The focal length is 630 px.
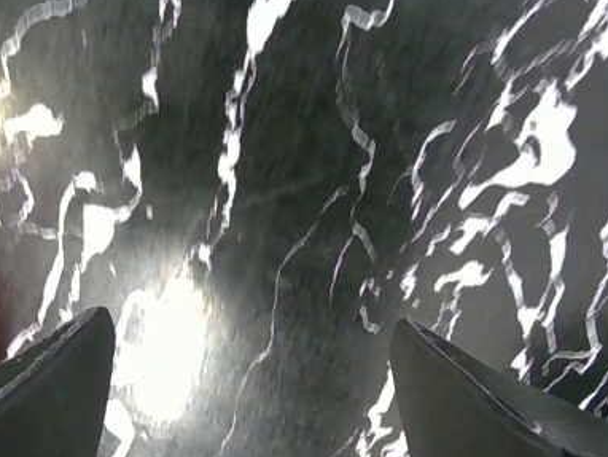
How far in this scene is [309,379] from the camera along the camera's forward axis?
27.8cm

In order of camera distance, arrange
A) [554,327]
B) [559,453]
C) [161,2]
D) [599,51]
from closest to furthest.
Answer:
[559,453], [161,2], [599,51], [554,327]

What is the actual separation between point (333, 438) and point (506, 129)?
0.508 feet

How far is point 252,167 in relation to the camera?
257 mm

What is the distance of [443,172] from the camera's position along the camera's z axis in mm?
266

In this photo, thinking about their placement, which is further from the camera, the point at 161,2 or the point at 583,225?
the point at 583,225

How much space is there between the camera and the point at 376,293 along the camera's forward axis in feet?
0.90

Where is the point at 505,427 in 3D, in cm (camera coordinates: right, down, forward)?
(2.7, 2.7, 8.4)

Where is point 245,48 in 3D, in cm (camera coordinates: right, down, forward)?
(-2.3, -7.1, 24.8)

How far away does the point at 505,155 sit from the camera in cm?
26.7

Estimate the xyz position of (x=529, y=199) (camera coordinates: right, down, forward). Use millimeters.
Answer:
(95, -12, 272)

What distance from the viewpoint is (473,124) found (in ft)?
0.86

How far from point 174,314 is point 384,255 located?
0.09 m

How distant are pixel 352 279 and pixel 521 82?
10.6 cm

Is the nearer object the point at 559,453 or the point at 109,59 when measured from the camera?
the point at 559,453

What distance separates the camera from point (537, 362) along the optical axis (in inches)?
11.30

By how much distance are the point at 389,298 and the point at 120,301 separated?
11.6 centimetres

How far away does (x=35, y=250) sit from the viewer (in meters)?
0.25

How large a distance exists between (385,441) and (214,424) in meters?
0.08

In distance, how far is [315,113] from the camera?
256mm

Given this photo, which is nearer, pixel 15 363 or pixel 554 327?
pixel 15 363

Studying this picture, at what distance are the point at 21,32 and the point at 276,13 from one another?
0.10 meters

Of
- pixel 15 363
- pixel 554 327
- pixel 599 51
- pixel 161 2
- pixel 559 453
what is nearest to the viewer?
pixel 559 453
